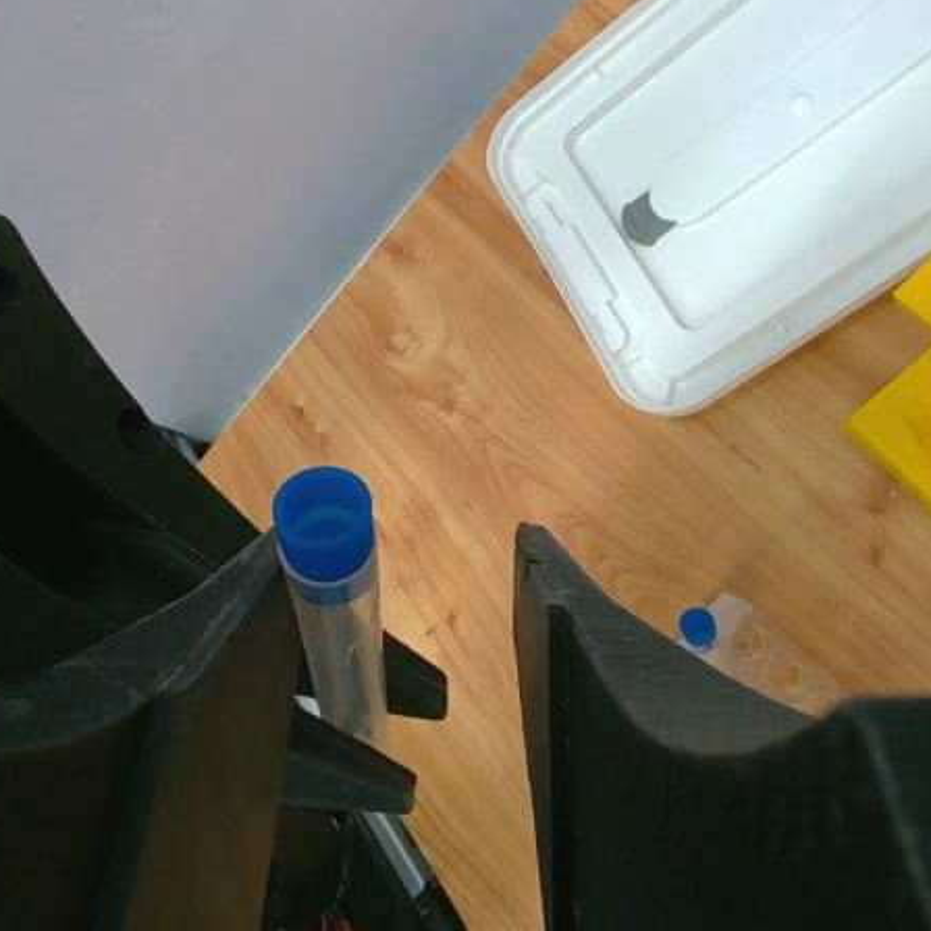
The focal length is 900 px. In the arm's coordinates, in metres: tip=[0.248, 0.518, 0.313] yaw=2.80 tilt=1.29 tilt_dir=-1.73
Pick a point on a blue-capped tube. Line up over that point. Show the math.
Blue-capped tube: pixel (327, 541)
Going straight down, the gripper lands at: (789, 682)
Gap right in the image ≈ 0.011 m (measured parallel to the ground, though from here the point appears left of the landing spot)
Gap up in the image ≈ -0.008 m (measured parallel to the ground, though from here the point appears above the landing spot)
Image right, in the arm's axes = (cos(yaw), sin(yaw)) = (cos(2.80), sin(2.80)) = (-0.942, 0.335)
Image up, in the arm's axes = (-sin(yaw), cos(yaw)) = (-0.335, -0.942)
Move = gap right · image right + gap up · image up = 0.011 · (-0.942, 0.335) + (-0.008) · (-0.335, -0.942) = (-0.008, 0.011) m
Target = tip + move = (0.248, 0.518) + (-0.008, 0.011) = (0.240, 0.529) m
Length of the move = √((-0.008)² + 0.011²) = 0.014 m
Already lined up (within 0.02 m)? 0.014 < 0.02, so yes
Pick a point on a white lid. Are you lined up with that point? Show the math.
White lid: pixel (836, 98)
Going straight down, the gripper lands at: (789, 682)
Gap right in the image ≈ 0.062 m
Gap up in the image ≈ 0.267 m
Image right, in the arm's axes = (cos(yaw), sin(yaw)) = (cos(2.80), sin(2.80)) = (-0.942, 0.335)
Image up, in the arm's axes = (-sin(yaw), cos(yaw)) = (-0.335, -0.942)
Move = gap right · image right + gap up · image up = 0.062 · (-0.942, 0.335) + 0.267 · (-0.335, -0.942) = (-0.148, -0.231) m
Target = tip + move = (0.248, 0.518) + (-0.148, -0.231) = (0.100, 0.287) m
Length of the move = √((-0.148)² + (-0.231)²) = 0.274 m
Lined up (within 0.02 m)? 0.274 ≥ 0.02, so no
